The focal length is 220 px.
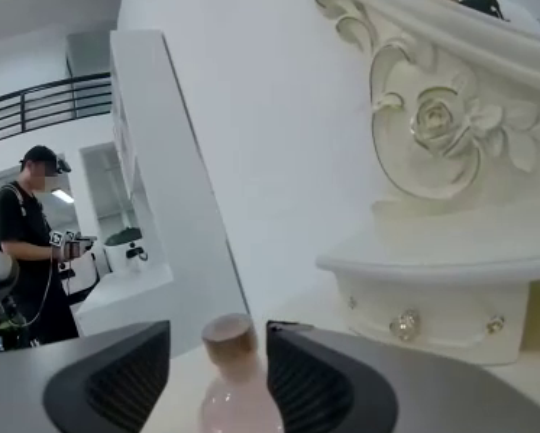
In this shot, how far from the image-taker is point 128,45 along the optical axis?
27.04 inches

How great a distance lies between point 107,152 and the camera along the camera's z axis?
253.0cm

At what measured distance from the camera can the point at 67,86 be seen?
2.11m

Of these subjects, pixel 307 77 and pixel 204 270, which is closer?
pixel 307 77

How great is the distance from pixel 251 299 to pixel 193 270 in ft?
0.82

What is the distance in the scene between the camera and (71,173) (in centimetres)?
199.3

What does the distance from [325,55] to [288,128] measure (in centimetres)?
15.4

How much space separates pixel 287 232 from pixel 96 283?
77.07 inches

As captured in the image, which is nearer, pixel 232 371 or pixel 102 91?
pixel 232 371

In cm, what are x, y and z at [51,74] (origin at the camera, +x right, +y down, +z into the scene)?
(-337.4, -240.2, 202.7)

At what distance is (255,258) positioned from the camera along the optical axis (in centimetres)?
70.1

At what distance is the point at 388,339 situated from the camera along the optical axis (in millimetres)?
177

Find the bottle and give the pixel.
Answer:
(238, 422)

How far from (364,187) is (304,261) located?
0.23 metres

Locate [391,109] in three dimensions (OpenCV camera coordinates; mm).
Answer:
(147, -123, 238)

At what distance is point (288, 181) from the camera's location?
0.48m

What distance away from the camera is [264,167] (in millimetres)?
536

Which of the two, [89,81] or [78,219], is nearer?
[78,219]
